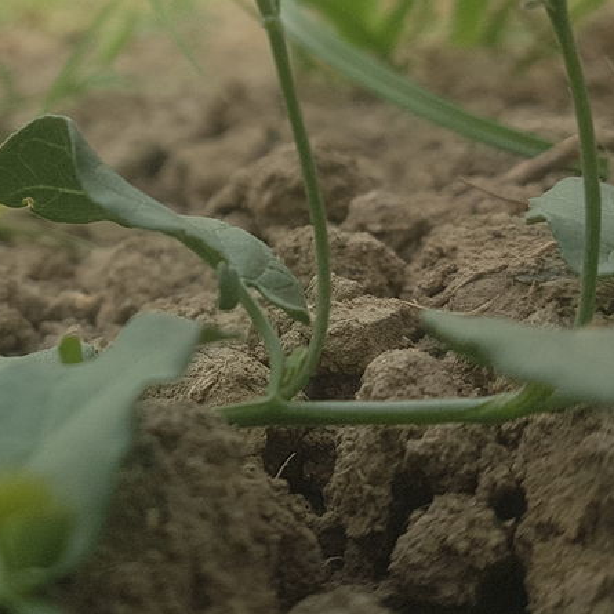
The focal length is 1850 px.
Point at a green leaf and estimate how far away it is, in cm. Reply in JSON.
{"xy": [111, 197], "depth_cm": 9.1}
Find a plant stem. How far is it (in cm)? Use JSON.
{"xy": [295, 134], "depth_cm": 8.9}
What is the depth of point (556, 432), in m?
0.092
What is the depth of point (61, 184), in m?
0.093
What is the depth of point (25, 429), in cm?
7.7
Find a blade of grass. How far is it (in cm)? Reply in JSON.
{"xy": [399, 86], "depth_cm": 14.6}
